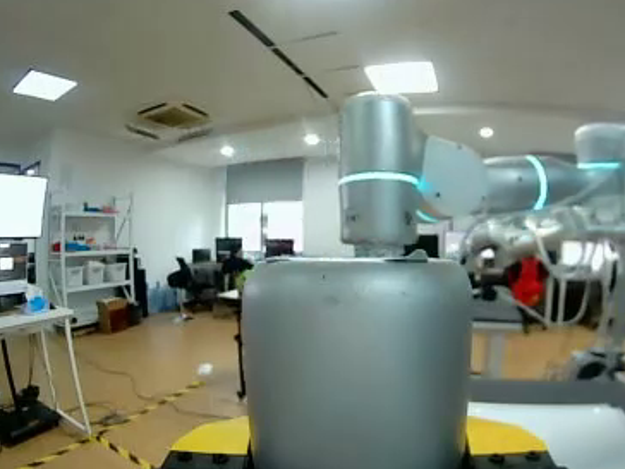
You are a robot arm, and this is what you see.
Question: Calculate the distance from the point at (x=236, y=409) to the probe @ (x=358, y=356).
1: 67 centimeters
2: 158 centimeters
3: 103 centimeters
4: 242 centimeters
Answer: 4: 242 centimeters

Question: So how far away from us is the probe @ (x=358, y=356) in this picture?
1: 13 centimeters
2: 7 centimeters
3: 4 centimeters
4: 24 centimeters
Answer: 2: 7 centimeters

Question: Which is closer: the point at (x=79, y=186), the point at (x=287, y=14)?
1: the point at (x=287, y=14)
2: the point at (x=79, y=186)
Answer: 1: the point at (x=287, y=14)

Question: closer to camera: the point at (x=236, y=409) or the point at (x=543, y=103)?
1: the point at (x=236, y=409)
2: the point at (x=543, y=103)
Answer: 1: the point at (x=236, y=409)

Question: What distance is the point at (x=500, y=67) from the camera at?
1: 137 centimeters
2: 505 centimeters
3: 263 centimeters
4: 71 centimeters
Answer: 3: 263 centimeters

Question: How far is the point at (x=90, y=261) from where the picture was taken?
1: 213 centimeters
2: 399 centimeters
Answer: 2: 399 centimeters

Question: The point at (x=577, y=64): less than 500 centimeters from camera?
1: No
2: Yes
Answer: 2: Yes

